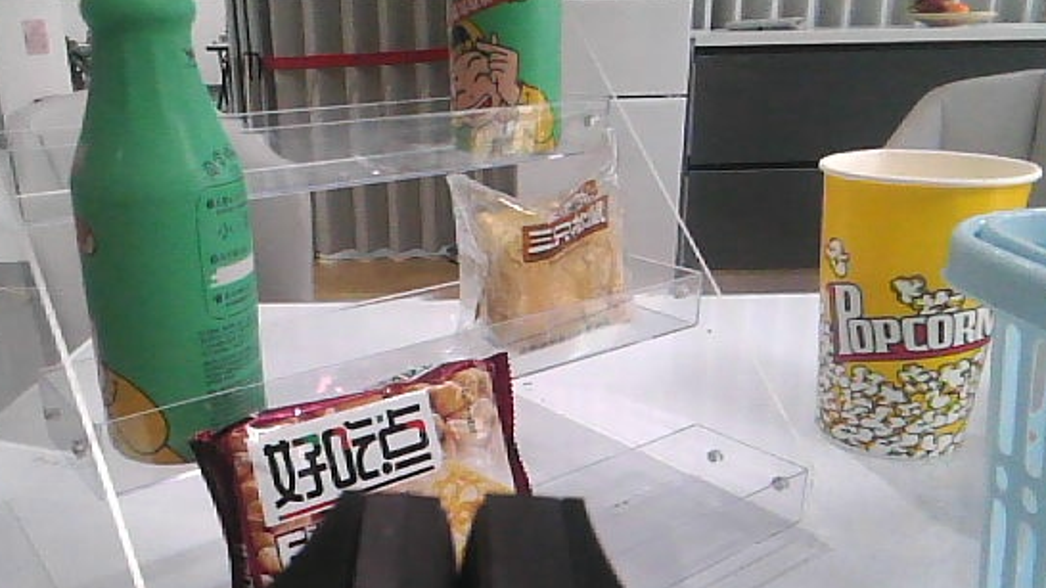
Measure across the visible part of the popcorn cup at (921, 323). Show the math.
Physical size ≈ 19.6 cm
Opposite edges: (914, 456), (932, 150)
Size in the image = √((932 − 914)² + (456 − 150)²) = 307 px
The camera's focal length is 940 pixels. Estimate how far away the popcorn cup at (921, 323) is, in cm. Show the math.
Depth = focal length × physical size ÷ size in the image = 940 × 19.6 ÷ 307 = 60.0 cm
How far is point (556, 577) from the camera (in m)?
0.094
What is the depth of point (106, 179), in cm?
34.5
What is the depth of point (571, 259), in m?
0.483
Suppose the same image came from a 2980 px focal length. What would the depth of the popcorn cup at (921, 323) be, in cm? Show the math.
Depth = focal length × physical size ÷ size in the image = 2980 × 19.6 ÷ 307 = 190.3 cm
